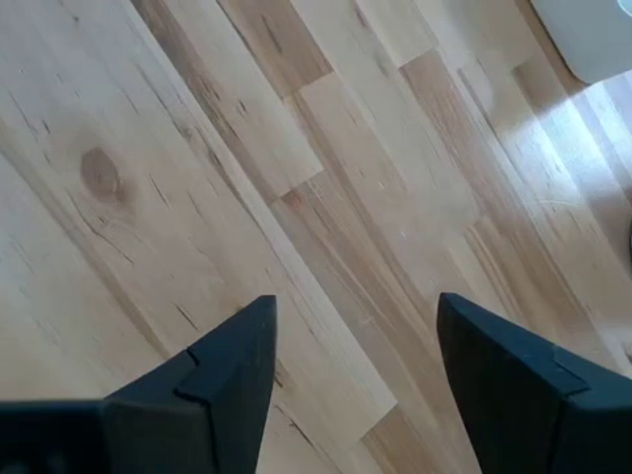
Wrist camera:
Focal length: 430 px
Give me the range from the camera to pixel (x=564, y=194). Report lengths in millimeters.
335 millimeters
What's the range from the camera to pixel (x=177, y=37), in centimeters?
24.6 centimeters
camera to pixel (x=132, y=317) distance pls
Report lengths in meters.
0.221 meters
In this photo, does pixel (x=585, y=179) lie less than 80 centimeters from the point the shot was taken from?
yes
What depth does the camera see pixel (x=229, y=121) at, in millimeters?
251 millimeters
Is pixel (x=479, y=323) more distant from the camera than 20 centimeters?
no
